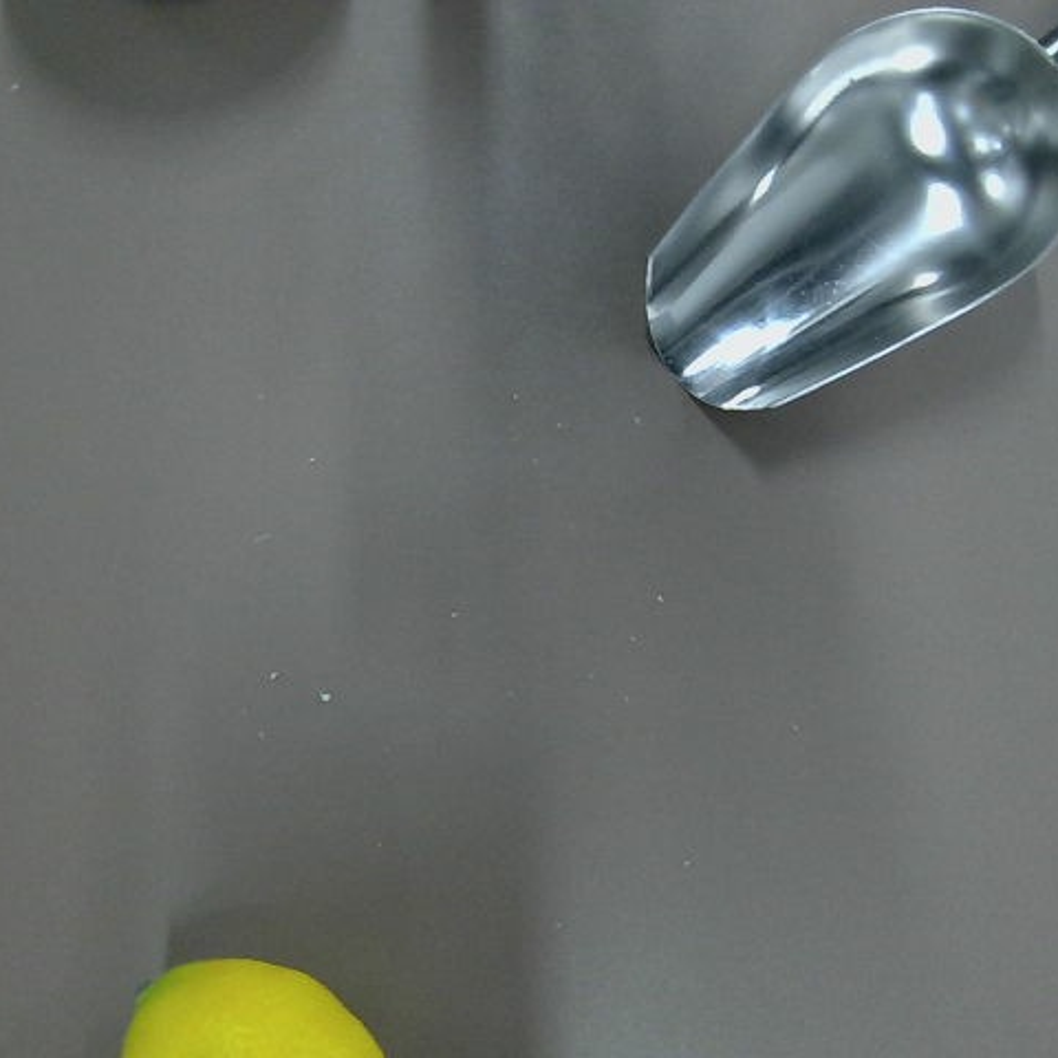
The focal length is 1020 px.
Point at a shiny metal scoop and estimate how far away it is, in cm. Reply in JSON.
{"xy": [909, 181], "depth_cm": 33.6}
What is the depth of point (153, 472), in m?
0.359
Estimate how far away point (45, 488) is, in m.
0.360
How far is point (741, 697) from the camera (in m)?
0.338
